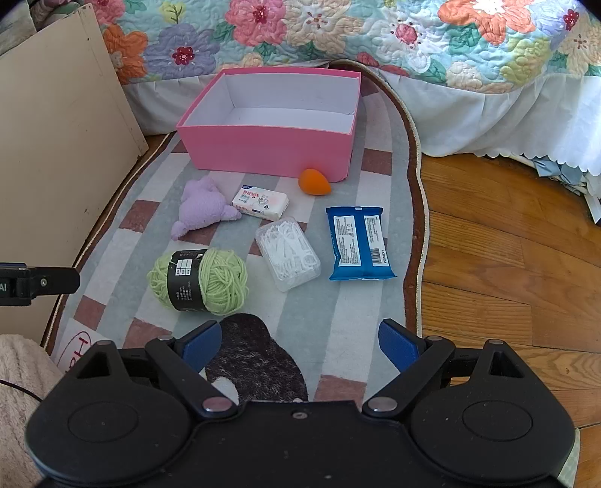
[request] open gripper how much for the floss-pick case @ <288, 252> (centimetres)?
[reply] 6.0 cm
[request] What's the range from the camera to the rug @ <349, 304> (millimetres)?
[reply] 346 mm
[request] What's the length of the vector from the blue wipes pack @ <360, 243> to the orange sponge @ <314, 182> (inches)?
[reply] 4.8 in
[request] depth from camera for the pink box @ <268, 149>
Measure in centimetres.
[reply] 40.4 cm
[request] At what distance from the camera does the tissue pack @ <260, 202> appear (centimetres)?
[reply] 40.5 cm
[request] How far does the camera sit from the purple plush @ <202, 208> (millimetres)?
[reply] 386 mm
